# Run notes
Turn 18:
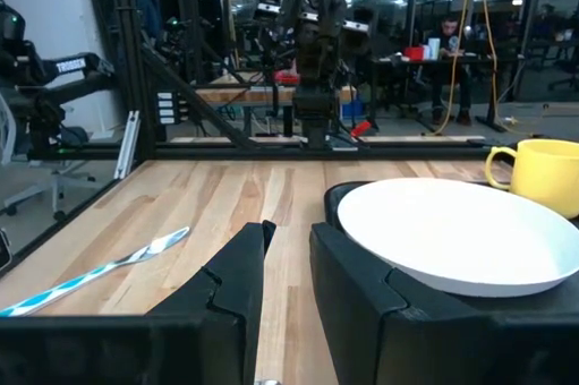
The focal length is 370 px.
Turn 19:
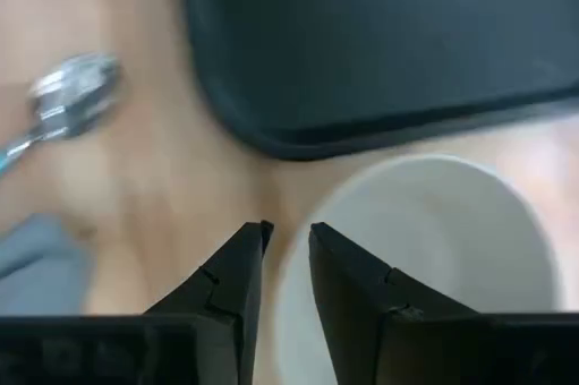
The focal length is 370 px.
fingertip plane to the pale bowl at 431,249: 13.9cm
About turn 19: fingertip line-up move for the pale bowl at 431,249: 11.5cm right, 8.6cm down
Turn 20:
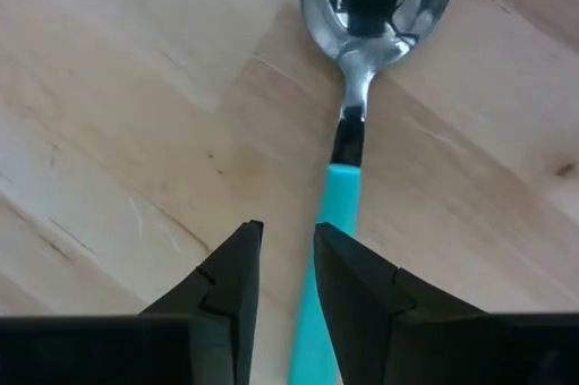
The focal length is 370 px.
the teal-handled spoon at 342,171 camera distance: 11.4cm
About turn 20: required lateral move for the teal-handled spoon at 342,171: right
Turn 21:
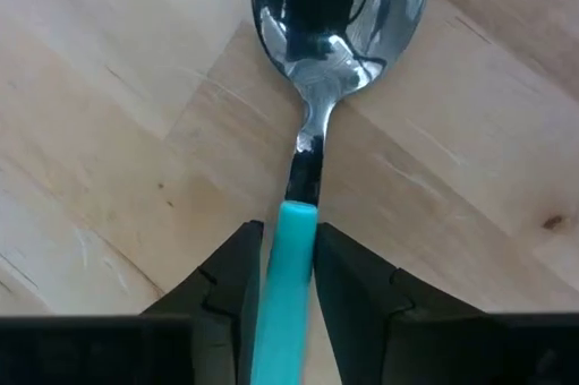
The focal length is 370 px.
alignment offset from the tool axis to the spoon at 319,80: 0.4cm right, 4.7cm up
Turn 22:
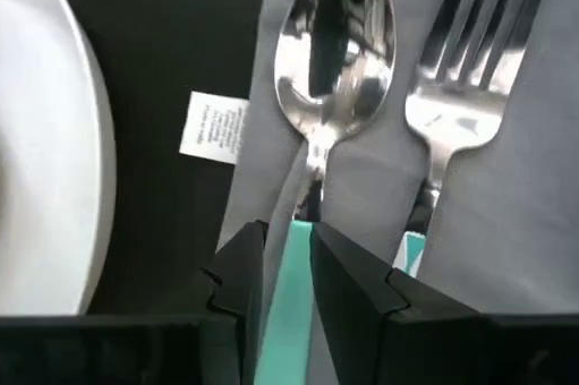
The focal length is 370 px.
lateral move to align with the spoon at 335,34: 1.4cm right
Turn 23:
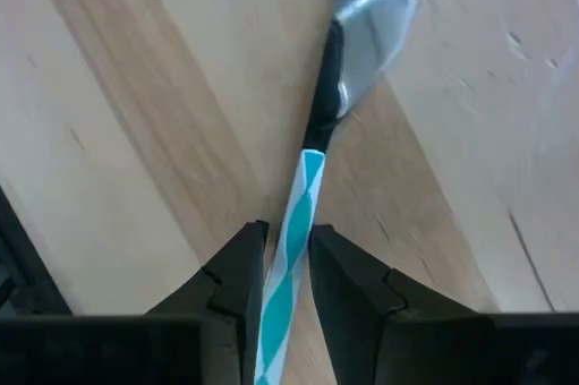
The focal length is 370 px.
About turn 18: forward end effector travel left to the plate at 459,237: 29.6cm
